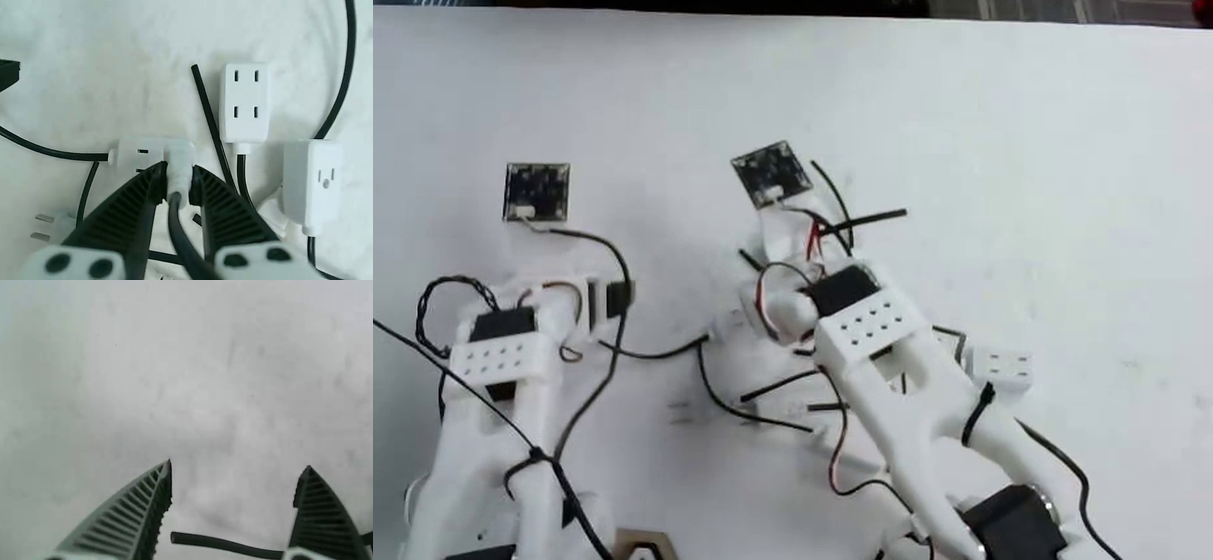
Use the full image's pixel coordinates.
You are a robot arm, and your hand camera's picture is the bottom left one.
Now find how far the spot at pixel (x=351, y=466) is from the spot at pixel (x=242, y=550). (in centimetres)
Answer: 7.3 cm
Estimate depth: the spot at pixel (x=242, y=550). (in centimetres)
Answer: 15.0 cm
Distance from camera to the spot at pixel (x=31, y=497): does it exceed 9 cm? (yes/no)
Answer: yes
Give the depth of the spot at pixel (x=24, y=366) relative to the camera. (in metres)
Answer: 0.166 m
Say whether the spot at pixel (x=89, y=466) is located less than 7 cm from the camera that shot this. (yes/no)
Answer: no
